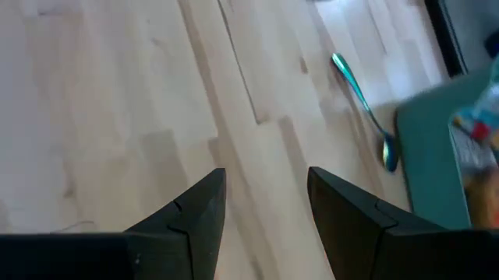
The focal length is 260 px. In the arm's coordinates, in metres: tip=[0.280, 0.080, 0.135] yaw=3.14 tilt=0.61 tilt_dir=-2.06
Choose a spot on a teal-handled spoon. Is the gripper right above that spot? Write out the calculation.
Teal-handled spoon: at (388, 152)
Going straight down, the gripper lands at: (211, 182)
Offset right in the image ≈ 0.230 m
Offset up in the image ≈ 0.038 m
Image right, in the arm's axes = (cos(yaw), sin(yaw)) = (cos(3.14), sin(3.14)) = (-1.000, 0.002)
Image up, in the arm's axes = (-sin(yaw), cos(yaw)) = (-0.002, -1.000)
Move = offset right × image right + offset up × image up = 0.230 × (-1.000, 0.002) + 0.038 × (-0.002, -1.000) = (-0.230, -0.038) m
New position = tip + move = (0.280, 0.080) + (-0.230, -0.038) = (0.050, 0.042) m
Length of the move = √((-0.230)² + (-0.038)²) = 0.233 m
Lined up (within 0.02 m)? 0.233 ≥ 0.02, so no
